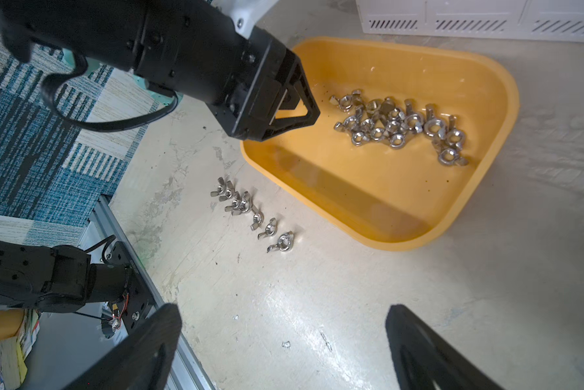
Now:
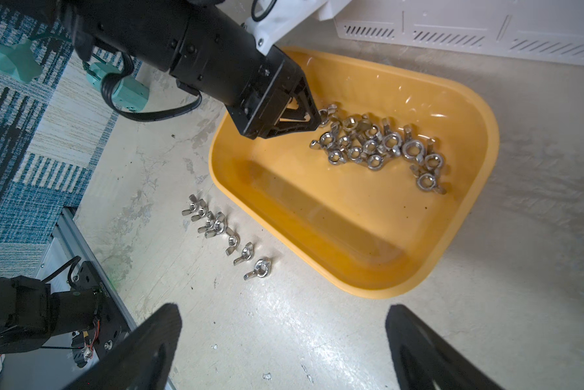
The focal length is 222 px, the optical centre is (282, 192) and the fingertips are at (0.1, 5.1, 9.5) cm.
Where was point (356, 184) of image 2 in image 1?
[379, 162]
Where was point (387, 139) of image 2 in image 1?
[409, 119]
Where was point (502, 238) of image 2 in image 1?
[525, 207]
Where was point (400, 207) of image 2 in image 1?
[422, 182]
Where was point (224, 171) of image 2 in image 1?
[254, 152]
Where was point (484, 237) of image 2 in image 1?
[507, 206]
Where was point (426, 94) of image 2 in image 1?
[443, 72]
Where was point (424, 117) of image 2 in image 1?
[444, 96]
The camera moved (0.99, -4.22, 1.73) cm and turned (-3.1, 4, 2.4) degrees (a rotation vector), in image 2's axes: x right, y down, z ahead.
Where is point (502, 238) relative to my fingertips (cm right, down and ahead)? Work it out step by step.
In image 1: (525, 207)
Lens distortion: small
Without the rotation = (525, 207) rotated by (3.1, -4, -2.4) degrees = (493, 185)
Parallax in y = 185 − 238 = -53 px
Pixels from centre = 185 − 192 = -7 px
Depth = (focal length × move down − pixels from centre × move ahead) / parallax = (222 × (-4.22) − (-7) × 1.73) / (-53) = (-936.84 − (-12.11)) / (-53) = -924.73 / (-53) = 17.4 cm
Right of the camera ≈ 17.4 cm
Down from the camera ≈ 3.4 cm
From the fingertips = (right, down, depth) − fingertips = (17.4, 3.4, 17.4) − (0.1, 5.1, 9.5) = (17.3, -1.7, 7.9) cm
Is that point where the fingertips would close? no
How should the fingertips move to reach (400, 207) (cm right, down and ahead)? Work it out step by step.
In image 1: (422, 182)
Lens distortion: small
Without the rotation = (422, 182) rotated by (3.1, -4, -2.4) degrees = (401, 165)
Parallax in y = 165 − 207 = -42 px
Pixels from centre = 165 − 192 = -27 px
Depth = (focal length × move down − pixels from centre × move ahead) / parallax = (222 × (-4.22) − (-27) × 1.73) / (-42) = (-936.84 − (-46.71)) / (-42) = -890.13 / (-42) = 21.2 cm
Right of the camera = (x − centre x) × depth / focal length = (400 − 282) × 21.2 / 222 = 11.3 cm
Down from the camera = (y − centre y) × depth / focal length = (207 − 192) × 21.2 / 222 = 1.4 cm
From the fingertips = (right, down, depth) − fingertips = (11.3, 1.4, 21.2) − (0.1, 5.1, 9.5) = (11.2, -3.7, 11.7) cm
Is that point where the fingertips would close? no
